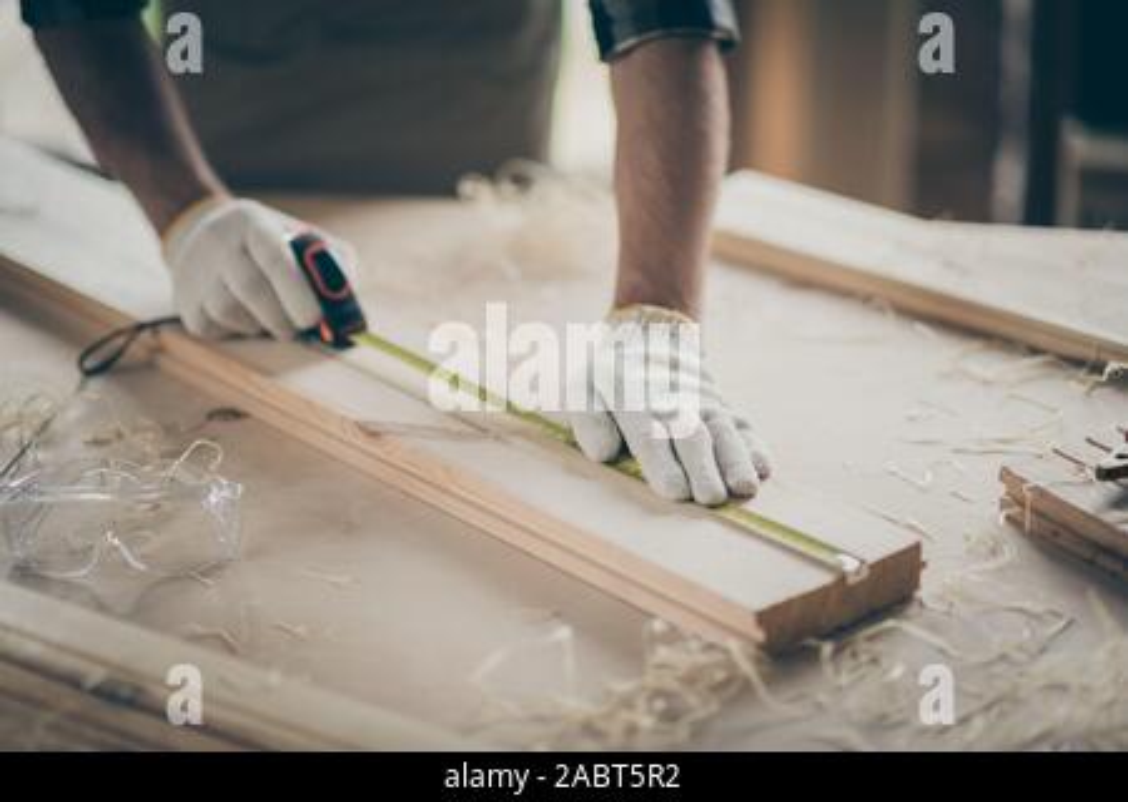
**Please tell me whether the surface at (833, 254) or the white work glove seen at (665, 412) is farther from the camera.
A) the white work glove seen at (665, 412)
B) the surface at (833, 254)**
B)

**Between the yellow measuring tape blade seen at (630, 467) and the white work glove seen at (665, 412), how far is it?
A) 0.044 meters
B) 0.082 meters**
A)

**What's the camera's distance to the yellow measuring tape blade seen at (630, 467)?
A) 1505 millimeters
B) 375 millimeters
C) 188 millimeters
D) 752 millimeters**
A)

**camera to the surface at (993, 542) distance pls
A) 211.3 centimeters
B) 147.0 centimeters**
B)

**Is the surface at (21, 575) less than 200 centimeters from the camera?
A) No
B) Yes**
B)

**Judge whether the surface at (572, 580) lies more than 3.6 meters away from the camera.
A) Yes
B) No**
B)

